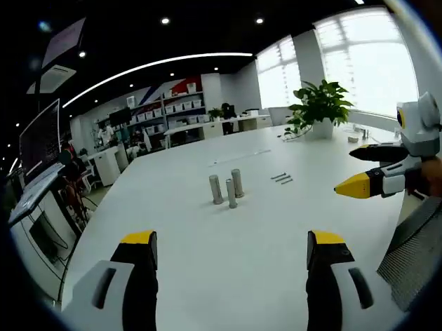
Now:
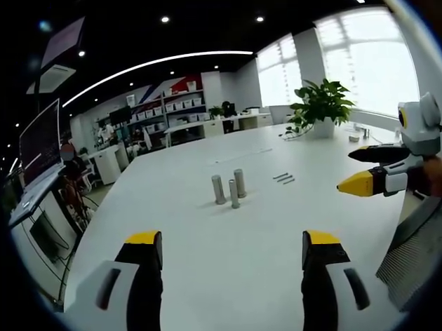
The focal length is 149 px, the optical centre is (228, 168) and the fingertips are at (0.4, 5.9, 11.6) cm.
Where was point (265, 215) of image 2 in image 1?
[262, 215]
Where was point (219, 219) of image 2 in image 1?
[217, 218]
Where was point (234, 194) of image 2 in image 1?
[231, 194]
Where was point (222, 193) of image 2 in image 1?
[220, 193]
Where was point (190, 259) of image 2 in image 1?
[186, 258]
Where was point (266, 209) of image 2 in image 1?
[263, 209]
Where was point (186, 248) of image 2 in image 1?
[183, 247]
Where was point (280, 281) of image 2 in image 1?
[278, 281]
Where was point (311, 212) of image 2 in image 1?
[308, 213]
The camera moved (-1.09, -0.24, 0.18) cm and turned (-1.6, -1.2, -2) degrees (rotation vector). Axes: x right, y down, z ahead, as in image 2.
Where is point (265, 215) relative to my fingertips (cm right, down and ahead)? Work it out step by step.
In image 1: (262, 215)
Lens distortion: small
Without the rotation = (262, 215) rotated by (1.6, 1.2, 2) degrees = (263, 212)
Disparity in y = 212 - 215 = -3 px, too small to triangulate
Estimated depth ≈ 27.4 cm
Right of the camera ≈ 7.2 cm
Down from the camera ≈ 9.3 cm
Offset = (right, down, depth) - fingertips = (7.2, 9.3, 27.4) - (0.4, 5.9, 11.6) = (6.8, 3.4, 15.8) cm
Is that point where the fingertips would close? no
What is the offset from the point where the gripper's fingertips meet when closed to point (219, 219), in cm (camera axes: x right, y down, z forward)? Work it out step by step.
In image 1: (217, 218)
Lens distortion: small
Without the rotation = (217, 218) rotated by (1.6, 1.2, 2) degrees = (219, 213)
Disparity in y = 213 - 219 = -6 px, too small to triangulate
Estimated depth ≈ 28.5 cm
Right of the camera ≈ -1.7 cm
Down from the camera ≈ 10.2 cm
Offset = (right, down, depth) - fingertips = (-1.7, 10.2, 28.5) - (0.4, 5.9, 11.6) = (-2.1, 4.3, 16.9) cm
Is that point where the fingertips would close? no
